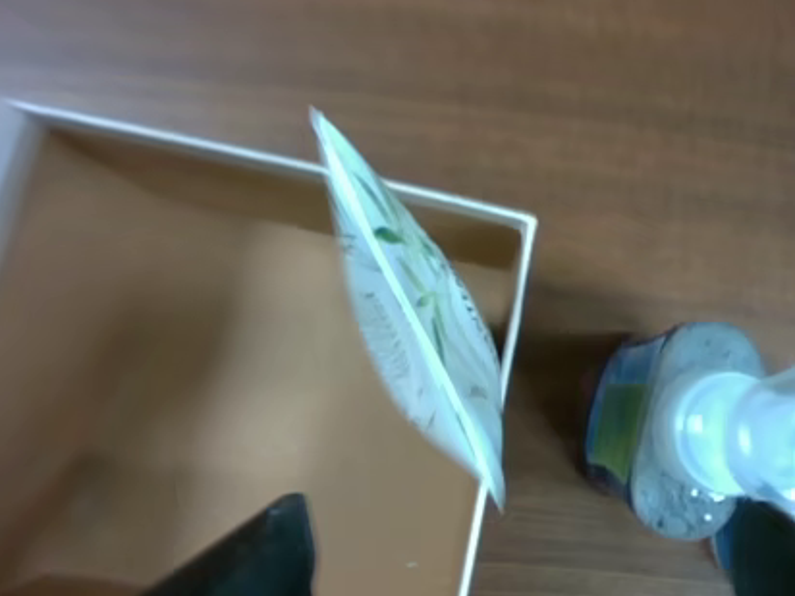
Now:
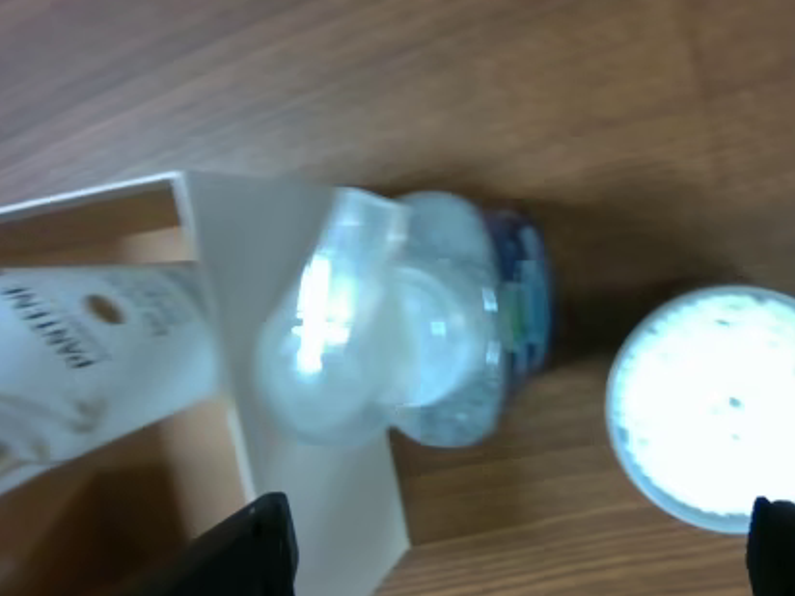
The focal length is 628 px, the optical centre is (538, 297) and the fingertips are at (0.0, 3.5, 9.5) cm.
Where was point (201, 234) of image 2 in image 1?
[525, 282]
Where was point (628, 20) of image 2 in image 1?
[785, 248]
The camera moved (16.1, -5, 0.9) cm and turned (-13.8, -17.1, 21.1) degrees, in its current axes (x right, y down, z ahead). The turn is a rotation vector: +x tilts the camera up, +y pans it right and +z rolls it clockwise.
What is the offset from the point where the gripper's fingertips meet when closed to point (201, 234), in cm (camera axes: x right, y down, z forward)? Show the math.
Same point in image 1: (525, 282)
Lens distortion: small
Corrected for the turn = (525, 282) rotated by (13.8, 17.1, -21.1) degrees = (682, 96)
Disparity in x = 682 - 201 = 481 px
Pixels from centre = 682 - 538 = 144 px
Depth = (focal length · move right - pixels from centre · move ahead) / disparity = (628 · 16.1 - 144 · 0.9) / 481 = (10110.8 - 129.6) / 481 = 9981.2 / 481 = 20.8 cm
Right of the camera = (x - centre x) · depth / focal length = (201 - 538) · 20.8 / 628 = -11.2 cm
Down from the camera = (y - centre y) · depth / focal length = (234 - 297) · 20.8 / 628 = -2.1 cm
Offset = (right, down, depth) - fingertips = (-11.2, -2.1, 20.8) - (0.0, 3.5, 9.5) = (-11.2, -5.6, 11.3) cm
Between the fingers? no
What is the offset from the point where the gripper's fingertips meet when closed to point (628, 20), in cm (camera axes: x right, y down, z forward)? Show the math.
Same point in image 1: (785, 248)
Lens distortion: small
Corrected for the turn = (785, 248) rotated by (13.8, 17.1, -21.1) degrees = (987, -85)
Disparity in x = 987 - 628 = 359 px
Pixels from centre = 987 - 538 = 449 px
Depth = (focal length · move right - pixels from centre · move ahead) / disparity = (628 · 16.1 - 449 · 0.9) / 359 = (10110.8 - 404.1) / 359 = 9706.7 / 359 = 27.0 cm
Right of the camera = (x - centre x) · depth / focal length = (628 - 538) · 27.0 / 628 = 3.9 cm
Down from the camera = (y - centre y) · depth / focal length = (20 - 297) · 27.0 / 628 = -11.9 cm
Offset = (right, down, depth) - fingertips = (3.9, -11.9, 27.0) - (0.0, 3.5, 9.5) = (3.9, -15.4, 17.5) cm
Between the fingers? no
